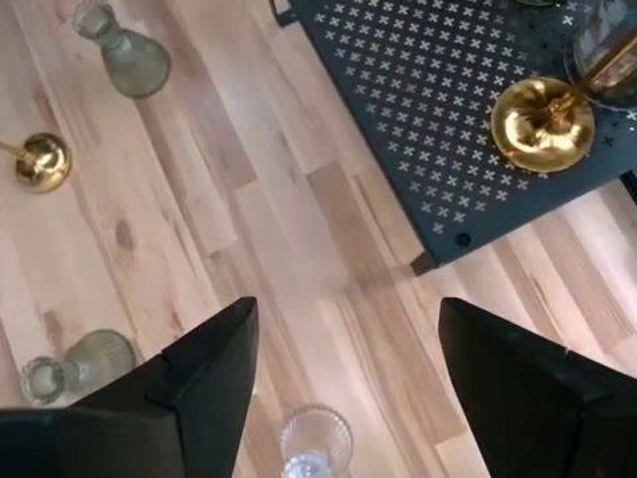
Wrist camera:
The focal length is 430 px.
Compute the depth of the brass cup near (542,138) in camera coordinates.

Somewhere near 28.1 centimetres.

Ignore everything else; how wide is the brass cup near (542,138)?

About 6.5 centimetres across.

